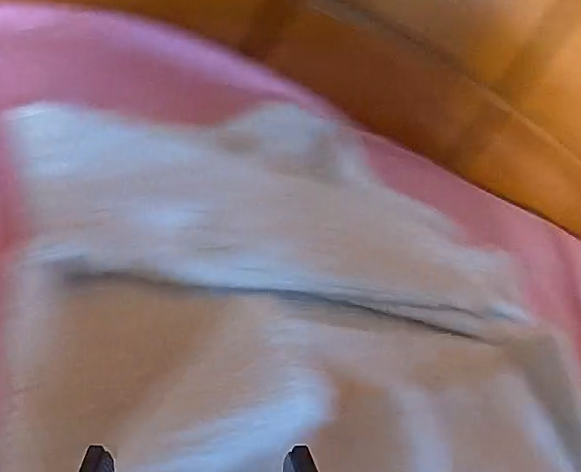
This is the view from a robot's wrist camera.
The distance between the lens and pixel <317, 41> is 0.652 meters.
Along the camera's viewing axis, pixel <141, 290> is 0.254 meters out.
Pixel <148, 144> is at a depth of 0.350 meters.
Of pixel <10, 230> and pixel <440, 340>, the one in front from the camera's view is pixel <10, 230>.
